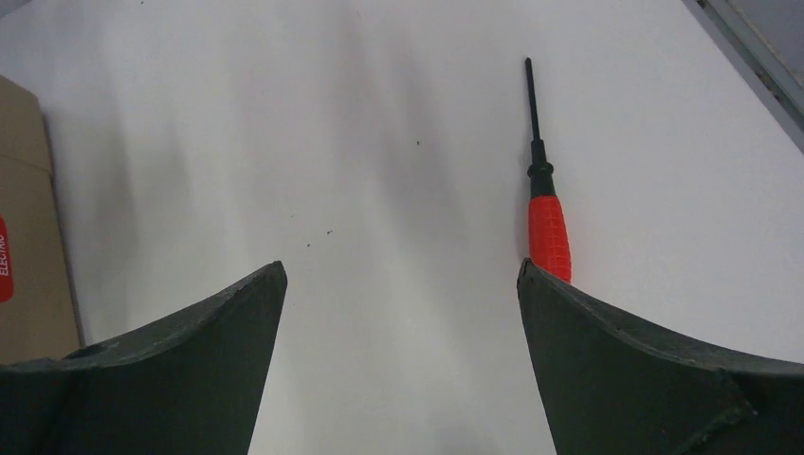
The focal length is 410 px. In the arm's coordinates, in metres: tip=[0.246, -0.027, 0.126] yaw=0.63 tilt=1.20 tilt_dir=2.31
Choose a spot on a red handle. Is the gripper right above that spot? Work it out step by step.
Red handle: at (548, 239)
Going straight down, the gripper lands at: (453, 306)
Offset right in the image ≈ 0.060 m
Offset up in the image ≈ 0.034 m
Image right, in the arm's axes = (cos(yaw), sin(yaw)) = (cos(0.63), sin(0.63)) = (0.808, 0.589)
Image up, in the arm's axes = (-sin(yaw), cos(yaw)) = (-0.589, 0.808)
Move = offset right × image right + offset up × image up = 0.060 × (0.808, 0.589) + 0.034 × (-0.589, 0.808) = (0.028, 0.063) m
Target = tip + move = (0.246, -0.027) + (0.028, 0.063) = (0.274, 0.036) m
Length of the move = √(0.028² + 0.063²) = 0.069 m
Lined up (within 0.02 m)? 0.069 ≥ 0.02, so no
